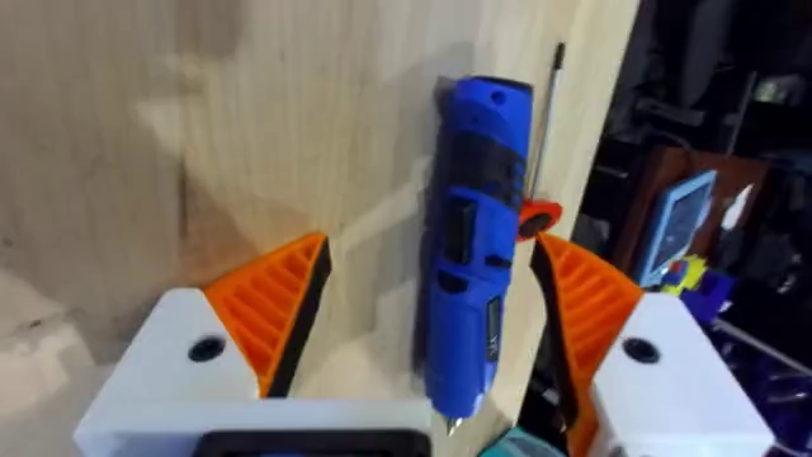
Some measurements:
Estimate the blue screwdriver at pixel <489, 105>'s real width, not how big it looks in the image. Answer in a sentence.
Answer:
The physical width of the blue screwdriver at pixel <489, 105> comes out to 3.7cm.
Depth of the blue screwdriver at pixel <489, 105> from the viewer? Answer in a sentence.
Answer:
From the lens, the blue screwdriver at pixel <489, 105> is about 19.5cm away.
